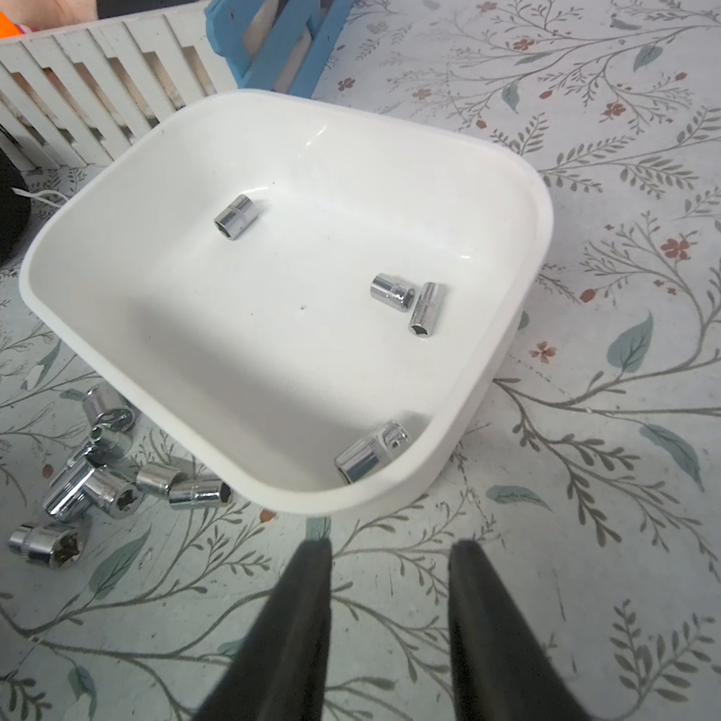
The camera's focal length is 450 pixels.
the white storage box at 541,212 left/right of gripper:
right
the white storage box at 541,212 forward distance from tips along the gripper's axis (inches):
4.2
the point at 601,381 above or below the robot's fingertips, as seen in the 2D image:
above
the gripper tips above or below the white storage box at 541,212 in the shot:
below
